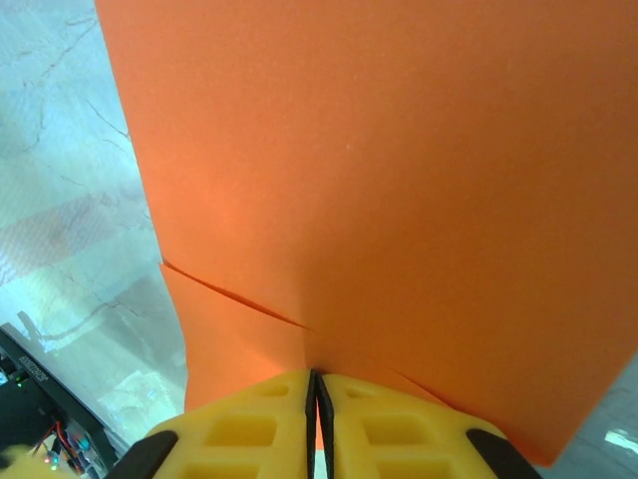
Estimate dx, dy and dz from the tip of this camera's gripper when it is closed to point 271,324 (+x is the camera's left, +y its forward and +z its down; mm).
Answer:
(12, 0, -15)

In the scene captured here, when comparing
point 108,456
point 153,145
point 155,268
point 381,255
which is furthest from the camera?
point 108,456

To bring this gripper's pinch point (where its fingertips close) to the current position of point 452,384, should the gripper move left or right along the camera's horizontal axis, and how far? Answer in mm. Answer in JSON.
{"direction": "right", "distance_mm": 23}

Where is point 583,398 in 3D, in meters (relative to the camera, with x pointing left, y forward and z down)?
(-0.039, 0.056, 0.023)

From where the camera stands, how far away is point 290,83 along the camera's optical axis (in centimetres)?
6.0

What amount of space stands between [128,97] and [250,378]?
0.08 m

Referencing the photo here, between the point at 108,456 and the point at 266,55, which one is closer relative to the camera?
the point at 266,55

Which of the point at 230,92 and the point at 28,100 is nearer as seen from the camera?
the point at 230,92

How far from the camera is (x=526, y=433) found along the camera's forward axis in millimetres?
64

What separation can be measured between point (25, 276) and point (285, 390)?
223 mm

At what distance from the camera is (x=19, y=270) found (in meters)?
0.23

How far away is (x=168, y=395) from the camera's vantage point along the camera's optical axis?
0.17 m

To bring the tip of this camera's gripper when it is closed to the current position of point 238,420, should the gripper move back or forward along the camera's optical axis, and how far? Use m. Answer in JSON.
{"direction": "back", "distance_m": 0.024}

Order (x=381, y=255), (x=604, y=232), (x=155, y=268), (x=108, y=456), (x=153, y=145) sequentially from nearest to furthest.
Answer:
(x=604, y=232) < (x=381, y=255) < (x=153, y=145) < (x=155, y=268) < (x=108, y=456)

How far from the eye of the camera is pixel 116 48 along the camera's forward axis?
82 millimetres

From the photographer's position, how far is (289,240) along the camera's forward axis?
0.252ft

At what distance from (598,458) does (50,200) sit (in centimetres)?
17.4

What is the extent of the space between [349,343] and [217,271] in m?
0.04

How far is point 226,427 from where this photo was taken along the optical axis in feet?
0.23

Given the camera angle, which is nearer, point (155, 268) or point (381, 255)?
point (381, 255)

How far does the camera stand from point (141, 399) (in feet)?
0.64

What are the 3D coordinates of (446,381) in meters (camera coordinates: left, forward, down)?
(-0.023, 0.069, 0.025)

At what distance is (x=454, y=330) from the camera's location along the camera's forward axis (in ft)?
0.21

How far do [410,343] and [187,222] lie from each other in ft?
0.19

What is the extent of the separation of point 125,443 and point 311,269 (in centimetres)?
28.0

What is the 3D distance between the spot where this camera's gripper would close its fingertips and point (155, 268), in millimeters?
63

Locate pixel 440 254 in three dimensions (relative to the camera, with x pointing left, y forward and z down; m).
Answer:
(-0.019, 0.059, 0.002)
